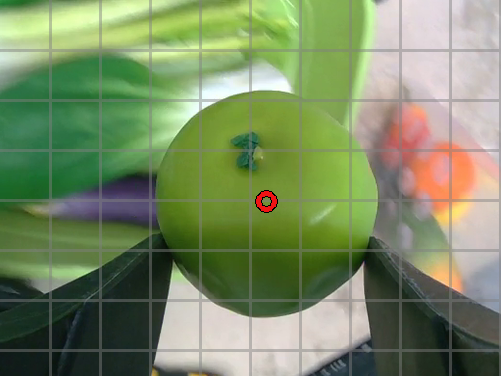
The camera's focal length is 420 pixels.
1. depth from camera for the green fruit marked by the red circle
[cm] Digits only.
11.4
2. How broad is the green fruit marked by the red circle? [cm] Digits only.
6.6
